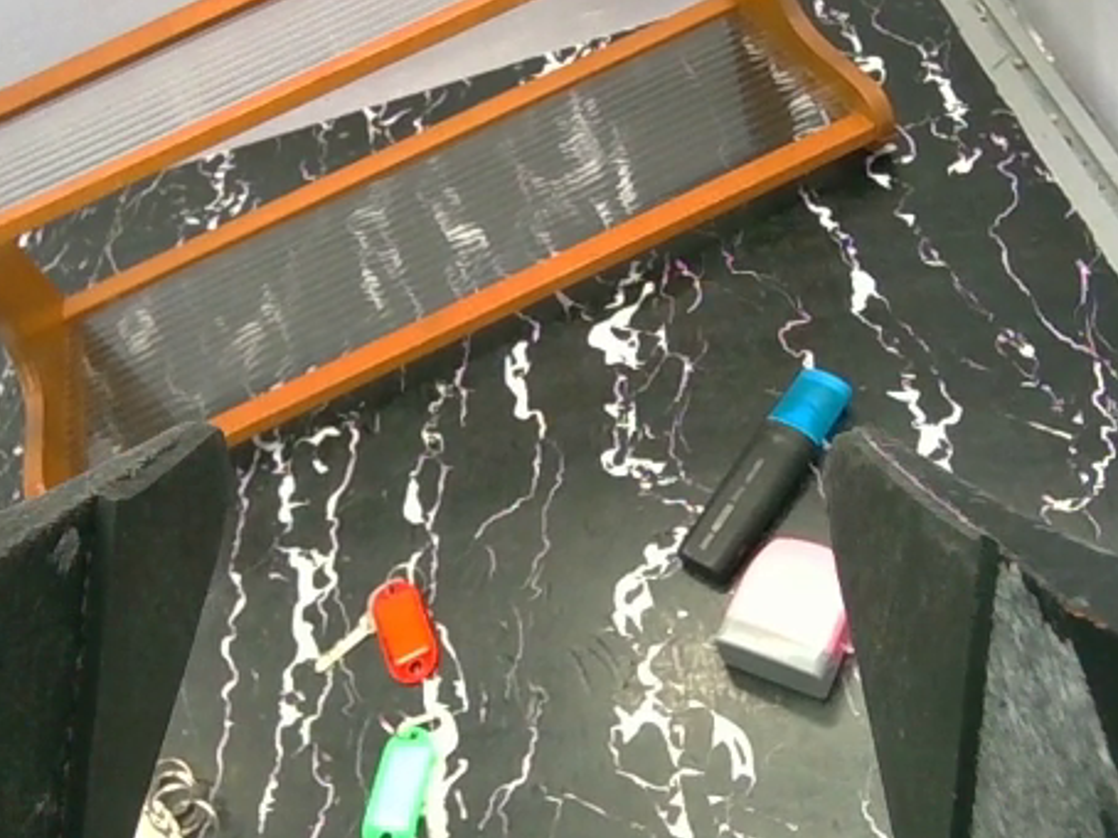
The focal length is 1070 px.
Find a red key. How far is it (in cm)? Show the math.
Pixel: (397, 610)
Opposite edges: (388, 581), (422, 682)
Apparent size = sqrt((422 - 388)^2 + (682 - 581)^2) = 107 px
Physical size: about 4.8 cm
Distance from the camera = focal length * physical size / apparent size = 1070 * 4.8 / 107 = 48.0 cm
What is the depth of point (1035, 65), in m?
0.605
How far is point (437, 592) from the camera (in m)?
0.474
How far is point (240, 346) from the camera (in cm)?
62.8
